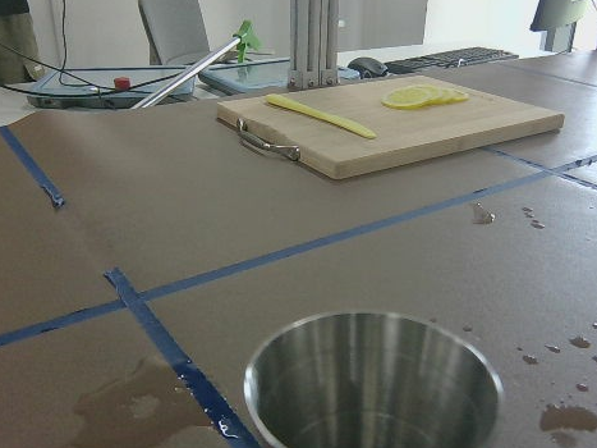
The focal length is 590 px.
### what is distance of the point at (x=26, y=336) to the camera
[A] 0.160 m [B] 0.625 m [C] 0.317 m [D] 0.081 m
C

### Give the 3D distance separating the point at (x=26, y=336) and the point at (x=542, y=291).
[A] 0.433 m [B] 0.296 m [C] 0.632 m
B

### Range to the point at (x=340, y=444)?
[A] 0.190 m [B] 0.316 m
A

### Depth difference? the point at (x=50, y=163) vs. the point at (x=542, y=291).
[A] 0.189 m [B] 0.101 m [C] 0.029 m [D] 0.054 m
A

